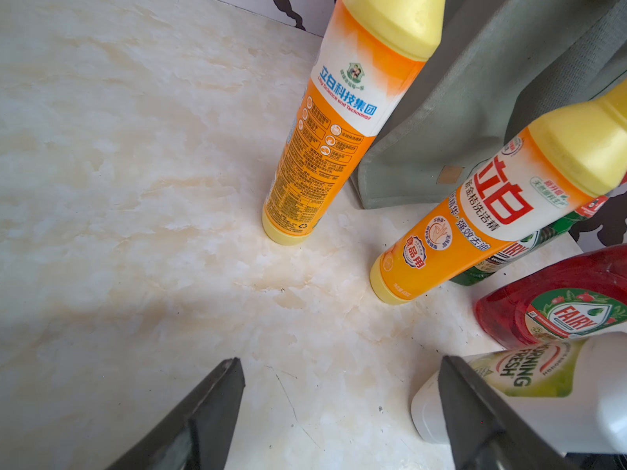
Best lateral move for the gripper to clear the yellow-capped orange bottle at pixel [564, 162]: left.
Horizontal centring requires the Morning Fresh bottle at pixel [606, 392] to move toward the left.
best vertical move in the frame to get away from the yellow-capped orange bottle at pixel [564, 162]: down
